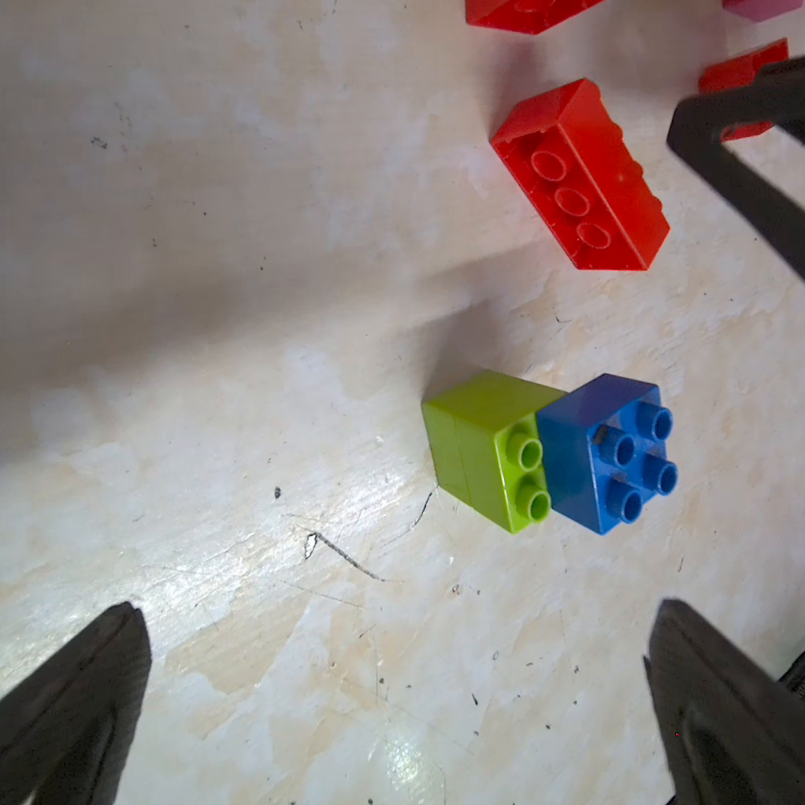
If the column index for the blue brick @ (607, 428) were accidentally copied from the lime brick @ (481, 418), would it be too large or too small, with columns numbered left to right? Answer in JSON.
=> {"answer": "too small"}
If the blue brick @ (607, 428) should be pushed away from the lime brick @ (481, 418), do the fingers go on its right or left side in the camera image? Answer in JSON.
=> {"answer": "left"}
